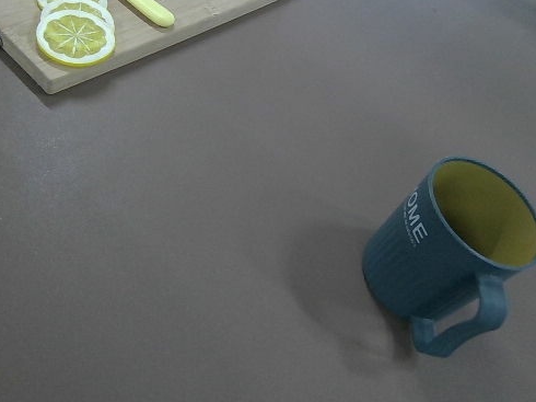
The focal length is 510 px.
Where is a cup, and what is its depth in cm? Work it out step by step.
Location: (435, 270)
Endpoints: (403, 317), (518, 189)
Size in the image = √((518 − 403)² + (317 − 189)²) = 172 px
Physical size ≈ 11.6 cm
Depth = focal length × physical size / size in the image = 510 × 11.6 / 172 = 34.4 cm
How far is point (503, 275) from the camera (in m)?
0.298
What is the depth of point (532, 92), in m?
0.637
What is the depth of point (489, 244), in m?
0.360
